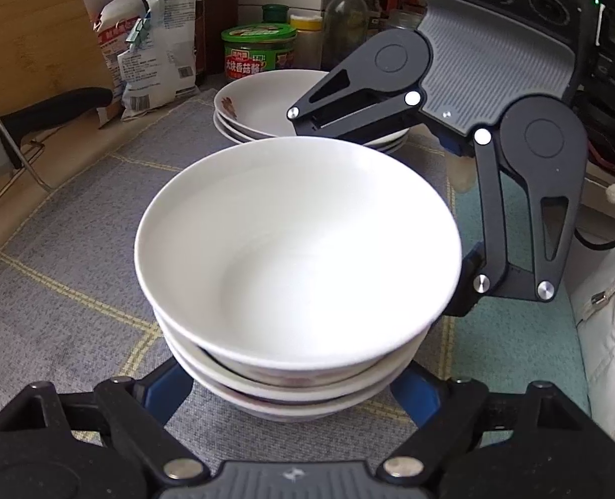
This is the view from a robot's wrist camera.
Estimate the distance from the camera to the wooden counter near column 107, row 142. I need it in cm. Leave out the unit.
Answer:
34.6
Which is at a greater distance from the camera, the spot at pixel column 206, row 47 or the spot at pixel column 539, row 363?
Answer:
spot at pixel column 206, row 47
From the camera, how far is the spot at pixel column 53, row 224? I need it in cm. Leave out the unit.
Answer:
24.5
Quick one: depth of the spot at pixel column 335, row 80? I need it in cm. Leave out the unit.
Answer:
18.9
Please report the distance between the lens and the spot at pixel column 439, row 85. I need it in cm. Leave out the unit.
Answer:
15.7
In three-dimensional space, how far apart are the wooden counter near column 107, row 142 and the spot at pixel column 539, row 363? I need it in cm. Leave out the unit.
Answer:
43.0
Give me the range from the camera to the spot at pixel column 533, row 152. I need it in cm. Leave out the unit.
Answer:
13.2
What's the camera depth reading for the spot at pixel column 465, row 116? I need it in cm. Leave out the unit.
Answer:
14.9
